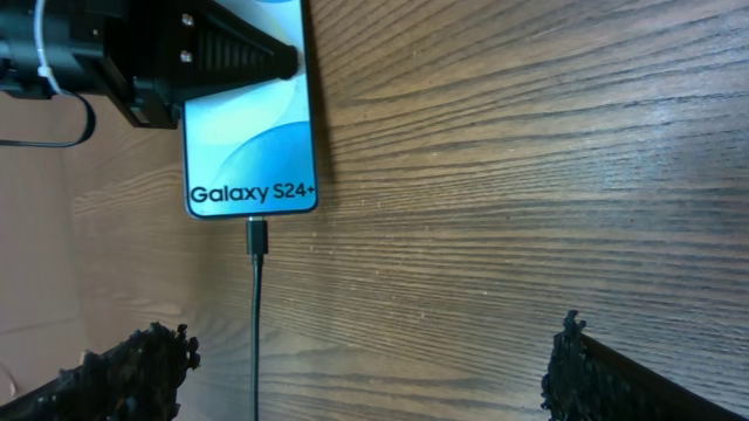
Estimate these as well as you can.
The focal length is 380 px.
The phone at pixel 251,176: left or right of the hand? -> left
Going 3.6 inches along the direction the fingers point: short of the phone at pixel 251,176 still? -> yes
